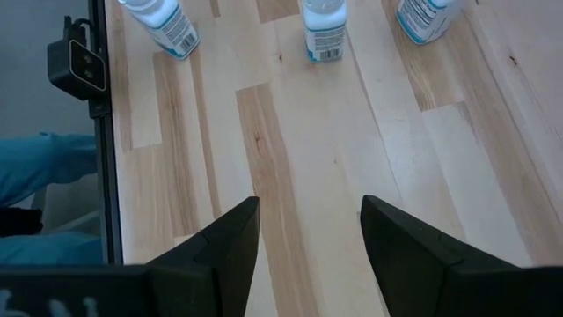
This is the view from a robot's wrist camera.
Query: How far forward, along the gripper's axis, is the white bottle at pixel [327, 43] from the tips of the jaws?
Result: 195 millimetres.
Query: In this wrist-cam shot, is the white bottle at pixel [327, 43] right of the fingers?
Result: Yes.
